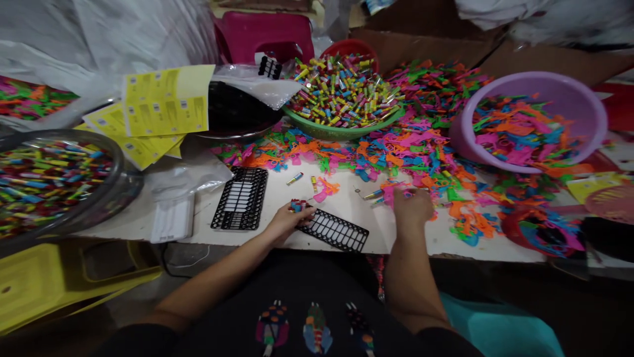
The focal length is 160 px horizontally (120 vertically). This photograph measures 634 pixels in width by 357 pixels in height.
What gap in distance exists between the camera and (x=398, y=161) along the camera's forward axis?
0.475 m

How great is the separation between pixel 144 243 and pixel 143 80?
105.1cm

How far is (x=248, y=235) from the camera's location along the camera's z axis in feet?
1.216

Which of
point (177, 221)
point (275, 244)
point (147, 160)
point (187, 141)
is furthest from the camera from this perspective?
point (187, 141)

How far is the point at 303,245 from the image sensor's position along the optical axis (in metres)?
0.371

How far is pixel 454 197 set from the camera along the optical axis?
1.510 feet

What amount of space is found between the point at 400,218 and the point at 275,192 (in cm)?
30.5

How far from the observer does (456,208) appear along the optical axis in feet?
1.461

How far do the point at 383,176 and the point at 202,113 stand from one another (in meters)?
0.514

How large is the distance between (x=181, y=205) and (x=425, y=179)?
64.8cm

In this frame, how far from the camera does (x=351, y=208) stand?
425mm

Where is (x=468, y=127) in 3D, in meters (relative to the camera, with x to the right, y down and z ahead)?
(0.406, -0.173, 0.402)

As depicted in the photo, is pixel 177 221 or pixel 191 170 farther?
pixel 191 170

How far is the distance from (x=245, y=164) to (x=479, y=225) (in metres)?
0.681

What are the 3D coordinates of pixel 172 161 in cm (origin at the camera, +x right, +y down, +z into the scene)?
(-40.0, -6.5, 45.7)

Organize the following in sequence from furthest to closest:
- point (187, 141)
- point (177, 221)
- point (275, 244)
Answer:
point (187, 141)
point (177, 221)
point (275, 244)

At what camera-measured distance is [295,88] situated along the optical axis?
0.363m

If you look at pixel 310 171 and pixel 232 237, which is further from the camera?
pixel 310 171

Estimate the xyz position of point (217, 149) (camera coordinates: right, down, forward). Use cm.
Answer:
(-27.0, -11.3, 45.7)

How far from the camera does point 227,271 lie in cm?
25.7

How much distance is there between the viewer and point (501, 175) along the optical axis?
512 mm

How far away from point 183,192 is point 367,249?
0.483 meters

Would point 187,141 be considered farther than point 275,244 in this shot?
Yes
